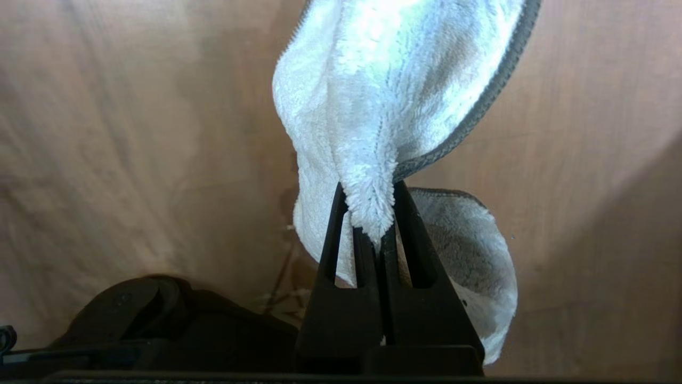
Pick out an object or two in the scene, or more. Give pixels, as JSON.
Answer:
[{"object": "cloth", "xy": [394, 80]}]

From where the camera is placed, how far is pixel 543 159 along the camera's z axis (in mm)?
498

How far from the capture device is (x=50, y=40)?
39.9 cm

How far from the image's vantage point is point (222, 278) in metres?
0.551

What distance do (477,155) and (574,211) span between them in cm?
20.4

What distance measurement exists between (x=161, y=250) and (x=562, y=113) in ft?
2.038

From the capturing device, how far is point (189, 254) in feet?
1.742

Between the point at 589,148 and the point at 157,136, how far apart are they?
24.00 inches

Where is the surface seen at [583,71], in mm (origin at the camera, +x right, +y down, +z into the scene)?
(319, -162, 448)

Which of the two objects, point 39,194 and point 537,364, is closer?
point 39,194

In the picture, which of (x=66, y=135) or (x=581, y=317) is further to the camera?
(x=581, y=317)

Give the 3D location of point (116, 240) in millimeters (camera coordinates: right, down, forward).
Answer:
(-346, 71, 521)

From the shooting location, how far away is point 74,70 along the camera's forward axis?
41.6 centimetres

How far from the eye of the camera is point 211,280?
55.2 cm

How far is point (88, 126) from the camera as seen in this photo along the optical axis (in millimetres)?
447

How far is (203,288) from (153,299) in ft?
0.283

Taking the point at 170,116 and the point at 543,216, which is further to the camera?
the point at 543,216

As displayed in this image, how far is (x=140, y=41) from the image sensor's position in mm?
404
